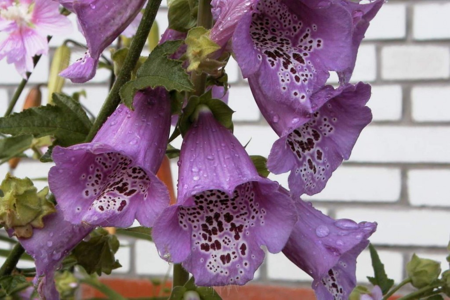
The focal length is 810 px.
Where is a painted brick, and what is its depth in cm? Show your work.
Position in the image: (361, 185)
Edges: (302, 196), (399, 181)
Size in pixels = √((399 − 302)² + (196 − 181)²) = 98 px
Actual size ≈ 17.5 cm
Depth = focal length × actual size / size in pixels = 810 × 17.5 / 98 = 144.6 cm
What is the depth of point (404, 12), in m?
1.380
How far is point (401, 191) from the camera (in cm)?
142.1
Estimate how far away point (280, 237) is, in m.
0.522
